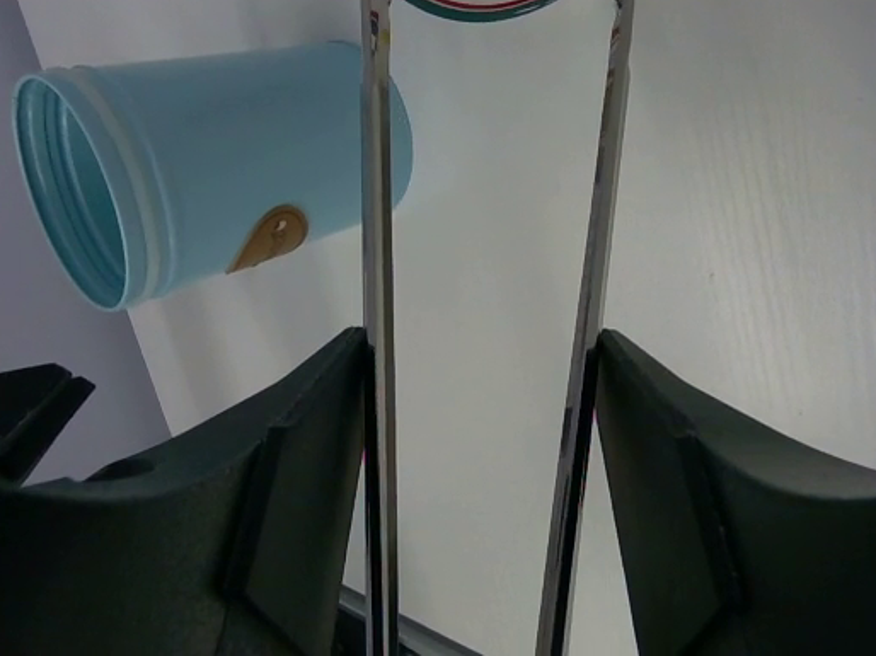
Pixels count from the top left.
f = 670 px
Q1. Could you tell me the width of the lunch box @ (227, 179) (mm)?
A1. 99

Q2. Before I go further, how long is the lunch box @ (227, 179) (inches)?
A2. 6

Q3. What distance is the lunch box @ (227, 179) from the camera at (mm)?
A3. 283

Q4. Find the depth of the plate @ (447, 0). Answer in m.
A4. 0.29

